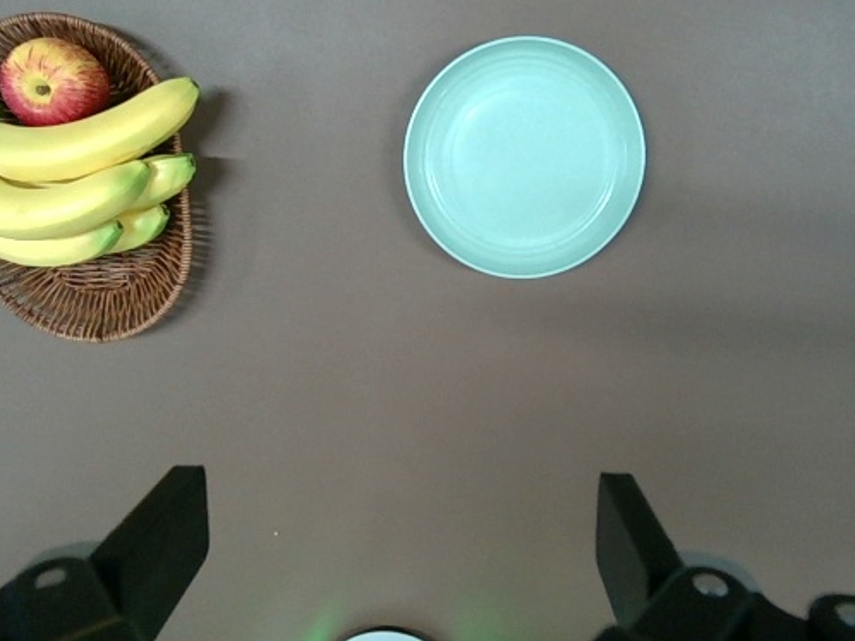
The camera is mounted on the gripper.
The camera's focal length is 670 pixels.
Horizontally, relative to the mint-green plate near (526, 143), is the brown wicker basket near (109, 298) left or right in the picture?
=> Left
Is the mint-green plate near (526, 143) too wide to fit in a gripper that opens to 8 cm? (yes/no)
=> Yes
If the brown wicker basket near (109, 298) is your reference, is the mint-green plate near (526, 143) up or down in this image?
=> Up
